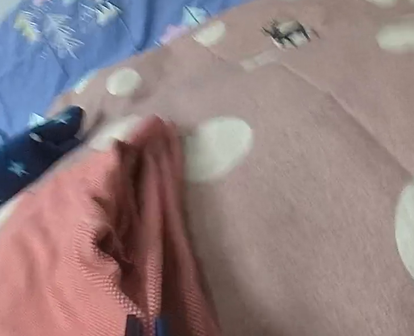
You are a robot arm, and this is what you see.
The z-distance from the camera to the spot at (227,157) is 9.8 inches.
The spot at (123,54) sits 40.3 inches from the camera.
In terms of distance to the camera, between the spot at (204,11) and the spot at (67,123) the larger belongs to the spot at (204,11).
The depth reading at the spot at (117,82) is 26.8 inches.
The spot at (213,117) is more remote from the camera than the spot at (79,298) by 6.0 inches.
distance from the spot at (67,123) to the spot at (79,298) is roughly 18.5 inches
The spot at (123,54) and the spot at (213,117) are 32.5 inches apart.
